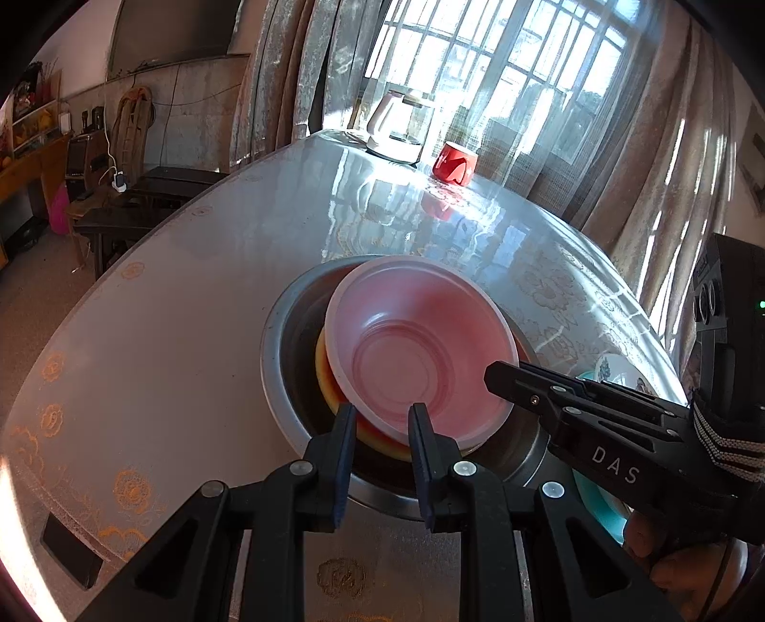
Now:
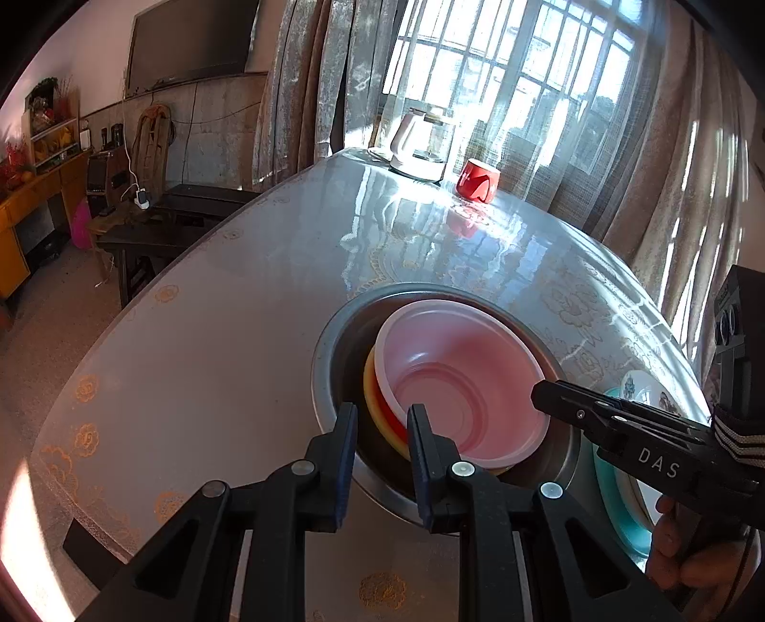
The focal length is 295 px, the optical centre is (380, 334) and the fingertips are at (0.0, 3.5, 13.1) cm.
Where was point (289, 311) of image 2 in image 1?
[255, 287]
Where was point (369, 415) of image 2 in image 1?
[319, 389]
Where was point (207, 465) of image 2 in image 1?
[165, 444]
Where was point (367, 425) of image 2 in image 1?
[316, 400]
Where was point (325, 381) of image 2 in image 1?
[275, 351]
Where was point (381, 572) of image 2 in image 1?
[339, 557]
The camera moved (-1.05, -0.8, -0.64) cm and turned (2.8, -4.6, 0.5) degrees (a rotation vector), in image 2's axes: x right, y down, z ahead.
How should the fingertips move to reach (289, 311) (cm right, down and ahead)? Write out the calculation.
Same point in image 1: (255, 287)
Lens distortion: small
Corrected for the turn = (255, 287) rotated by (-2.8, 4.6, -0.5) degrees = (282, 304)
Parallax in x = 282 − 289 = -7 px, too small to triangulate
Depth ≈ 24.5 cm
Right of the camera ≈ -7.8 cm
Down from the camera ≈ -2.0 cm
From the fingertips = (right, down, depth) − fingertips = (-7.8, -2.0, 24.5) − (0.0, 3.5, 13.1) = (-7.8, -5.5, 11.4) cm
Would the fingertips close on that exact spot? no
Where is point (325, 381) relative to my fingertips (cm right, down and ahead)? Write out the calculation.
Same point in image 1: (275, 351)
Lens distortion: too large to triangulate
Depth ≈ 14.3 cm
Right of the camera = (x − centre x) × depth ÷ focal length = (325 − 380) × 14.3 ÷ 295 = -2.7 cm
Down from the camera = (y − centre y) × depth ÷ focal length = (381 − 334) × 14.3 ÷ 295 = 2.3 cm
From the fingertips = (right, down, depth) − fingertips = (-2.7, 2.3, 14.3) − (0.0, 3.5, 13.1) = (-2.7, -1.2, 1.2) cm
Would the fingertips close on that exact spot? no
